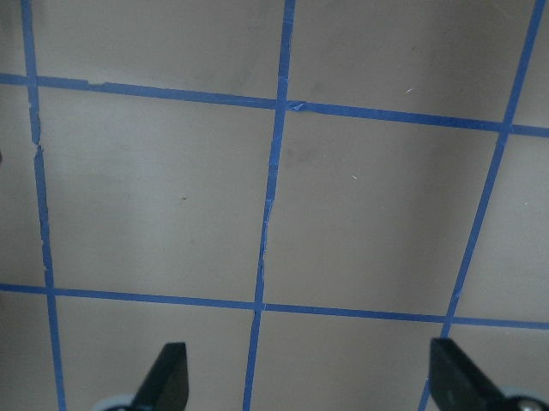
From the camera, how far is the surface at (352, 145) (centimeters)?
roughly 41.6 centimeters

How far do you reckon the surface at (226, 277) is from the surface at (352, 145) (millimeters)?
roughly 207 millimeters

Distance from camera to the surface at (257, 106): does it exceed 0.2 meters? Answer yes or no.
yes

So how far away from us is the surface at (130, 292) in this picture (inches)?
roughly 18.4 inches

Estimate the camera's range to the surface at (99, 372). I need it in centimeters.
roughly 50.4 centimeters

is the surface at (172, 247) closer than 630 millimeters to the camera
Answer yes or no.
yes

